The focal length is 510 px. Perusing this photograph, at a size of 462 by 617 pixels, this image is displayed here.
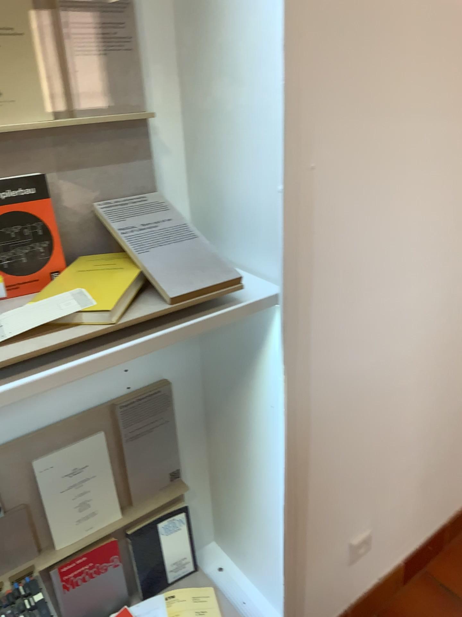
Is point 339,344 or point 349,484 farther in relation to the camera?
point 349,484

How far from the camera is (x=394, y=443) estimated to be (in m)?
1.35

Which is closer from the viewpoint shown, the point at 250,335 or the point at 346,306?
the point at 346,306

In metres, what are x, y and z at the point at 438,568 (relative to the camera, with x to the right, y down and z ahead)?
(0.69, 0.89, 1.70)

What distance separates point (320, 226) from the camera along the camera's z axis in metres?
0.93

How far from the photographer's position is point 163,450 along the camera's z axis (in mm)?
1368

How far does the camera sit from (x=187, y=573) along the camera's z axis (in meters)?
1.51

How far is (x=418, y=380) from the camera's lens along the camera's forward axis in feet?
4.36

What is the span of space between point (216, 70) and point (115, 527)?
1.10 meters

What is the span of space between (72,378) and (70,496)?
22.9 inches

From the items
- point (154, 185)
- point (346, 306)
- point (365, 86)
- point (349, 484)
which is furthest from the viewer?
point (349, 484)

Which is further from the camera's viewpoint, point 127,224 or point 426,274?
point 426,274

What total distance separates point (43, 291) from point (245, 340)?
46cm

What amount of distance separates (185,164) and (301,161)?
357 millimetres

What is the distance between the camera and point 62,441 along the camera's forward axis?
3.83 ft

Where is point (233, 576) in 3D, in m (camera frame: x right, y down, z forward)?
(0.01, 0.79, 1.48)

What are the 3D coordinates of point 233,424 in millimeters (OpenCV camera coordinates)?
(9, 314, 1316)

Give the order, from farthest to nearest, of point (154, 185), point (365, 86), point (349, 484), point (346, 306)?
point (349, 484) → point (154, 185) → point (346, 306) → point (365, 86)

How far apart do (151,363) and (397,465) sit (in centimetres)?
73

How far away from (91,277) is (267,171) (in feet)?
1.22

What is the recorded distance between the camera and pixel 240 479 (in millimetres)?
1370

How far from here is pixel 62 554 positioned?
3.99 feet

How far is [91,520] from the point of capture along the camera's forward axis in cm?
127
